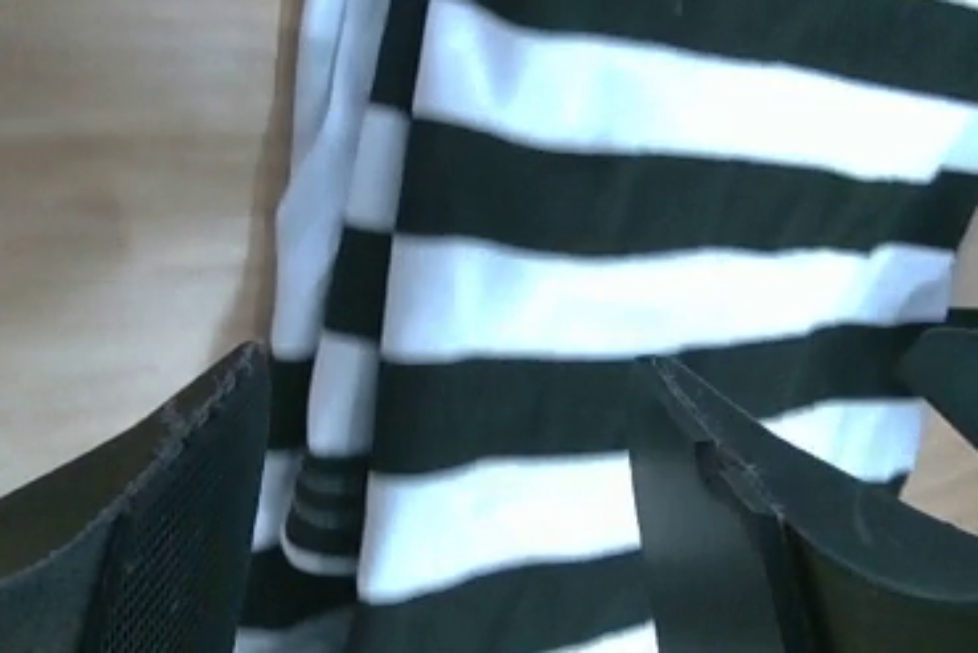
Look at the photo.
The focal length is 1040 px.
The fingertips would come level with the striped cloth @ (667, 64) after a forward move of 0.056 m.
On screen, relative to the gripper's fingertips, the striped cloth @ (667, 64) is higher.
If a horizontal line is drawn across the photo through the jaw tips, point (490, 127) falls above it.
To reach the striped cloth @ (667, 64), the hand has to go right.
